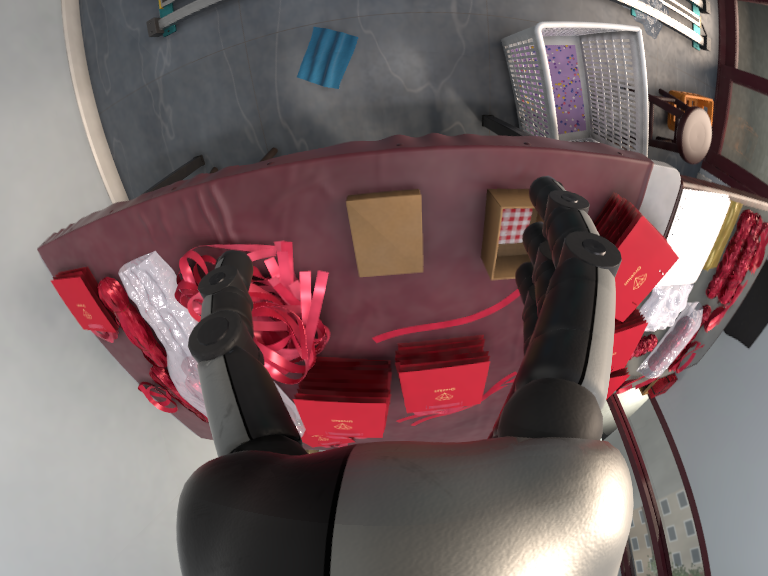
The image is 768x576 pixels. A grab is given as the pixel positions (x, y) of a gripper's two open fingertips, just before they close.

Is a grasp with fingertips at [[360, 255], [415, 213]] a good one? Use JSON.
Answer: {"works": false, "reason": "too_narrow"}

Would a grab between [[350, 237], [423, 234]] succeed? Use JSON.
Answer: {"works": true}

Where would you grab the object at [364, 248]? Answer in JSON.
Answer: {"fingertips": [[350, 238], [423, 230]]}

